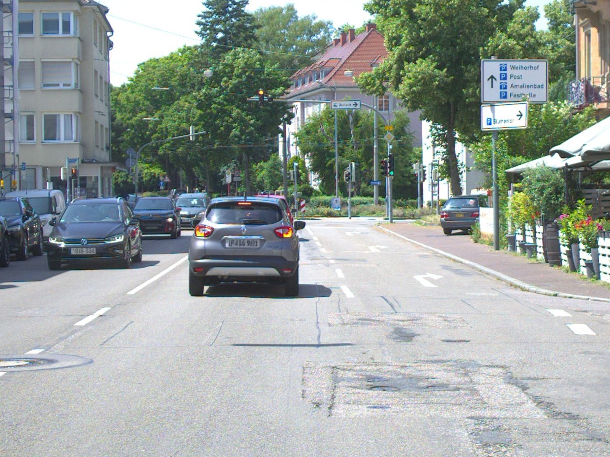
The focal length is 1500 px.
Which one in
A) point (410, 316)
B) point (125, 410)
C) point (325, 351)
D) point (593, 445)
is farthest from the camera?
point (410, 316)

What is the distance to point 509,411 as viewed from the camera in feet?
36.3

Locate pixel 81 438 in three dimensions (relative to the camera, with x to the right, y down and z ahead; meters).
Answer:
(-1.42, 1.32, 9.56)

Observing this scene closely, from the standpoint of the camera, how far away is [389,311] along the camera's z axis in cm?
2025

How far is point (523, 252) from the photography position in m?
37.9

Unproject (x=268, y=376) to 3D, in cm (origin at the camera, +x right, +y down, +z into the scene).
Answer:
(-32, 128, 1307)

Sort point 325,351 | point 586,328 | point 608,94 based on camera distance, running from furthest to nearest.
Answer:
point 608,94, point 586,328, point 325,351

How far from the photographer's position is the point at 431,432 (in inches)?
391

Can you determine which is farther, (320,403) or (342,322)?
(342,322)

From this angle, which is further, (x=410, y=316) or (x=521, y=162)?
(x=521, y=162)

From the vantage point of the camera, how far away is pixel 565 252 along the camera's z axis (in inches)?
1285

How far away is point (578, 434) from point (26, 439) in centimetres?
361

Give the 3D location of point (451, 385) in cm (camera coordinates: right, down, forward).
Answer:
(125, 133, 1276)

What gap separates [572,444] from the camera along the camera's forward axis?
30.9ft

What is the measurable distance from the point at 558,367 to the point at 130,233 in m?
20.4

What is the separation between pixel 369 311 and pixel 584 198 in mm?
13311

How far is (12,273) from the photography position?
31.0 m

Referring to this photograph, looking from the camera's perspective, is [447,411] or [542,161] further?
[542,161]

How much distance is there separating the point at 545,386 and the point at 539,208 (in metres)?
24.0

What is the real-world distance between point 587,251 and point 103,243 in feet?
34.5

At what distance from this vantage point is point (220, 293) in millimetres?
23490

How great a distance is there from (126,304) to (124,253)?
1188 centimetres

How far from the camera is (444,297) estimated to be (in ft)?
77.0
